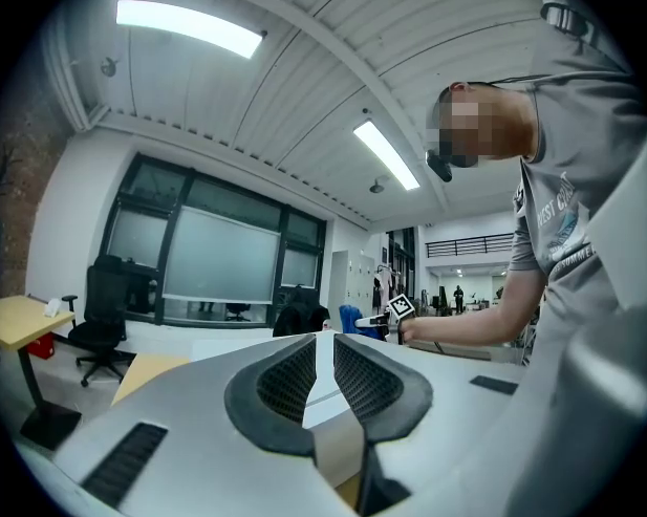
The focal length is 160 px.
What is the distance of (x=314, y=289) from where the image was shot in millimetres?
3248

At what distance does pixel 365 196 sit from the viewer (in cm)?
297.4

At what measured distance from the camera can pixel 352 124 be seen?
1.478m

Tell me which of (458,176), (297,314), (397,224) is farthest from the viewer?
(397,224)

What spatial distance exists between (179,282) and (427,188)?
4.186m

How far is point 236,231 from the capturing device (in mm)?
2376

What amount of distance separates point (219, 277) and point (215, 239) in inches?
22.89

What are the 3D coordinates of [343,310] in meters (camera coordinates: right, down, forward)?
(0.069, 0.183, 0.534)

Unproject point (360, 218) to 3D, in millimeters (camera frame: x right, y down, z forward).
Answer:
(912, -995, 3829)

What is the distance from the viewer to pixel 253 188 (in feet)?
8.002

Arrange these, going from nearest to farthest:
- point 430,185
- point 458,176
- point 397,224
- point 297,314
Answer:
1. point 297,314
2. point 458,176
3. point 430,185
4. point 397,224

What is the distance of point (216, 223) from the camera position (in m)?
2.166

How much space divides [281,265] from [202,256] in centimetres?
128.7

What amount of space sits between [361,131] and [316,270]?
2.606 meters

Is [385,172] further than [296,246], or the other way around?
[296,246]

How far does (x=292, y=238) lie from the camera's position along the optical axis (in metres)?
3.036

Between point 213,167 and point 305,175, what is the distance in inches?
57.64

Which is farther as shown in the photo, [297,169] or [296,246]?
[296,246]

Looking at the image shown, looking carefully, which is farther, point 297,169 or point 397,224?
point 397,224

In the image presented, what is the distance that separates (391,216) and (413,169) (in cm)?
170.8

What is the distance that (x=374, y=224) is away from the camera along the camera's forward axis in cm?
403.5

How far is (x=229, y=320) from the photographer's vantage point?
2.247 meters

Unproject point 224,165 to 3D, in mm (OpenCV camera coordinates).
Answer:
(-1436, -1364, 1907)
